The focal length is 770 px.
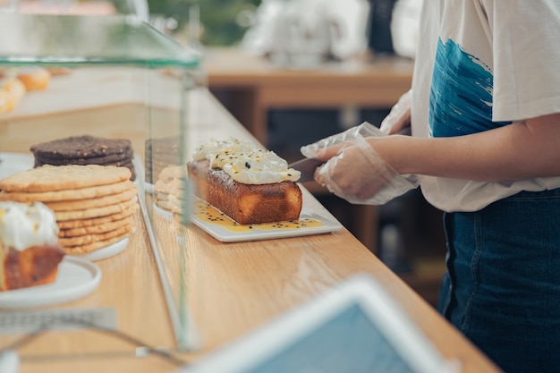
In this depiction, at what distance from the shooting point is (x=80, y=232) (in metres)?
1.09

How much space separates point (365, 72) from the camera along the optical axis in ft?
10.8

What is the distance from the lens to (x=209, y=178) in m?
1.41

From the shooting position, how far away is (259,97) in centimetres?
327

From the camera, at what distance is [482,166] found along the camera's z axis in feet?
4.08

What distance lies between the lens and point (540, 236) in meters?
1.34

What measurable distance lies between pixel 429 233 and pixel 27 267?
297 cm

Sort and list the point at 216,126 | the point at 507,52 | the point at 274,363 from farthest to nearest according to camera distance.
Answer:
the point at 216,126 → the point at 507,52 → the point at 274,363

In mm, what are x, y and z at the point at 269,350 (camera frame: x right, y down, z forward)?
(-8, 130, 607)

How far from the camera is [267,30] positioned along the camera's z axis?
3.70m

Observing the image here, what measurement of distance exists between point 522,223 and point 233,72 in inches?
81.3

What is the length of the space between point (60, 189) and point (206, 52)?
278 cm

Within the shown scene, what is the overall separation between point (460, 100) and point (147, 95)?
544 mm

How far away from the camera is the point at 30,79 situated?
1890 mm

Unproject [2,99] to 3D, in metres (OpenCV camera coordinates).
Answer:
(-0.59, -0.19, 1.63)

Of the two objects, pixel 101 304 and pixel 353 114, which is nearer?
pixel 101 304

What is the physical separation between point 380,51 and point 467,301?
2.45 meters

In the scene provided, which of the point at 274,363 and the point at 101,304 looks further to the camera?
the point at 101,304

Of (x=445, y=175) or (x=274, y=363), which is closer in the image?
(x=274, y=363)

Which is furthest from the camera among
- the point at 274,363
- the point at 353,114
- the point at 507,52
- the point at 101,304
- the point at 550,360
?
the point at 353,114

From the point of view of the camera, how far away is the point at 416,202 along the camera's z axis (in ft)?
12.4

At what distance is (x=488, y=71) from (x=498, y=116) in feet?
0.48

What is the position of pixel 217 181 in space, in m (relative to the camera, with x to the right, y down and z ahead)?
(-0.11, -0.01, 1.37)
